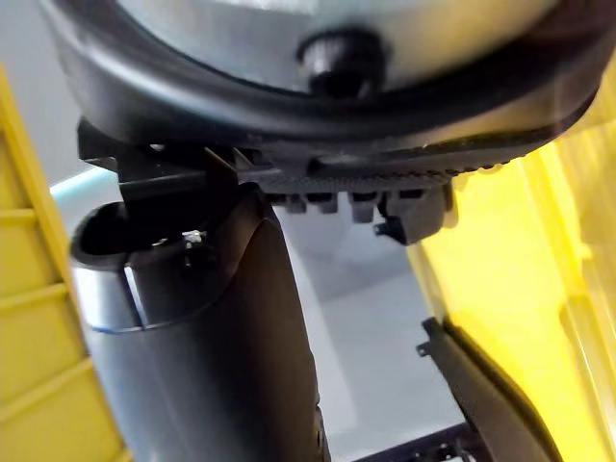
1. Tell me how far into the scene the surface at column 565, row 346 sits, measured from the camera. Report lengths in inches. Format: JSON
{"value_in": 5.8}
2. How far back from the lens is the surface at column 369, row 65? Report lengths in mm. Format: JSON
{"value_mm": 53}
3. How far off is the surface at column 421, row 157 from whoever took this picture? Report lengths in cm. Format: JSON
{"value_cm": 7.2}
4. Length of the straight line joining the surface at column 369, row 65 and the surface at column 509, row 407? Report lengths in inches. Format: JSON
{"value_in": 10.9}
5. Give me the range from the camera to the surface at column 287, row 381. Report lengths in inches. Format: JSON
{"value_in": 2.8}
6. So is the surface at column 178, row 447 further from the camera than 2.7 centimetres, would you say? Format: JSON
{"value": true}
